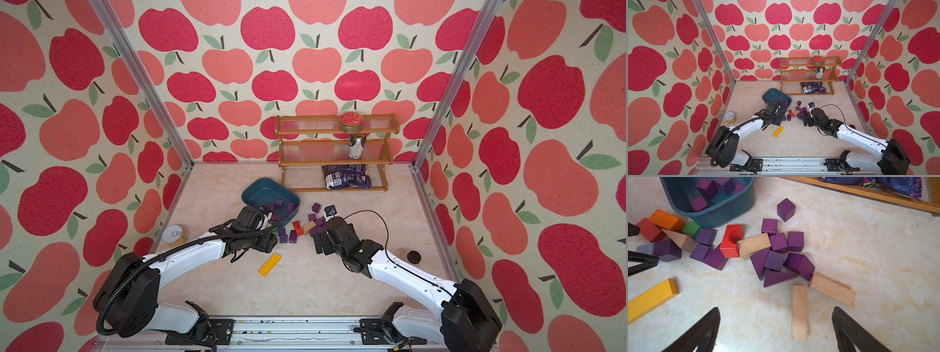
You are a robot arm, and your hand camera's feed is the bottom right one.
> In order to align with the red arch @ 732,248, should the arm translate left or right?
Left
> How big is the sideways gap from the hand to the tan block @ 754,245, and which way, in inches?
Left 1.5 inches
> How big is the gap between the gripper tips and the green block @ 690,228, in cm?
25.0 centimeters
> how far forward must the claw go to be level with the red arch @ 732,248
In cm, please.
11.7 centimeters
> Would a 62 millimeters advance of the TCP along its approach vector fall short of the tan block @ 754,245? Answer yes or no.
Yes
